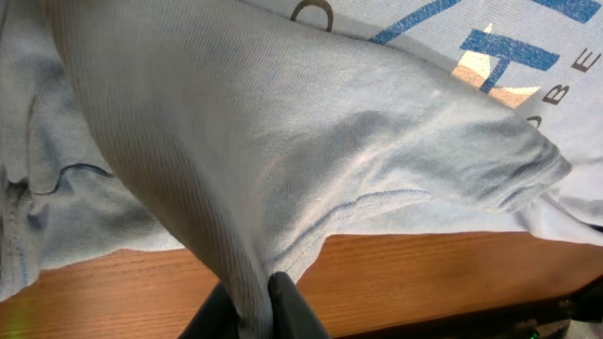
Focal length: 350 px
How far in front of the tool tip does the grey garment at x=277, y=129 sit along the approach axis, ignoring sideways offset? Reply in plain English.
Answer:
The gripper's remaining advance to be level with the grey garment at x=277, y=129 is 4.1 cm.
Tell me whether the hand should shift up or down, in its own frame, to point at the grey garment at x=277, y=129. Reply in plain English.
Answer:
To aim directly at the grey garment at x=277, y=129, the end effector must shift, in its own frame, up.
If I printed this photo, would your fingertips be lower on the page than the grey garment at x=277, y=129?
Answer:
Yes.
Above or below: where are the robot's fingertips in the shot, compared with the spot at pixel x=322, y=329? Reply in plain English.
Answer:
The robot's fingertips appear above the spot at pixel x=322, y=329 in the shot.
